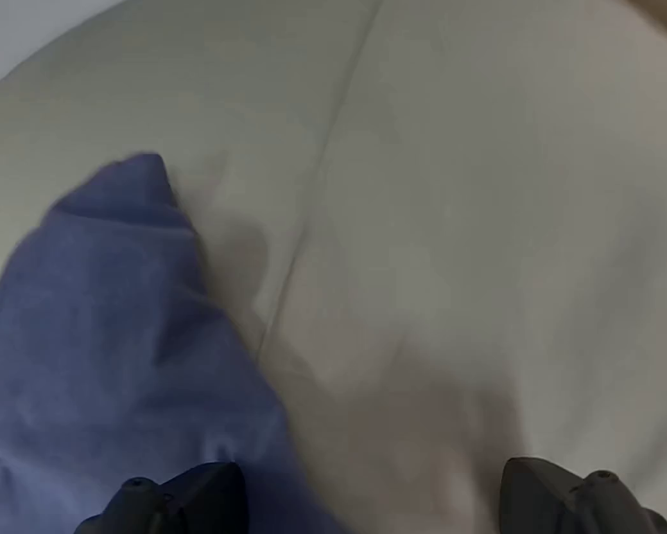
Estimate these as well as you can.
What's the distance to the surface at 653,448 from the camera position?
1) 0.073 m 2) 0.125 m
1) 0.073 m
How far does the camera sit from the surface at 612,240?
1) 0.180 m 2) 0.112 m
2) 0.112 m
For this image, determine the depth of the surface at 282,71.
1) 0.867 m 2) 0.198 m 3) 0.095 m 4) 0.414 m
2) 0.198 m
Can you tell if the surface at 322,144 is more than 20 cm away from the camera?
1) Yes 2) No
2) No
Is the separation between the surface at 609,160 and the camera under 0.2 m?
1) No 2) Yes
2) Yes
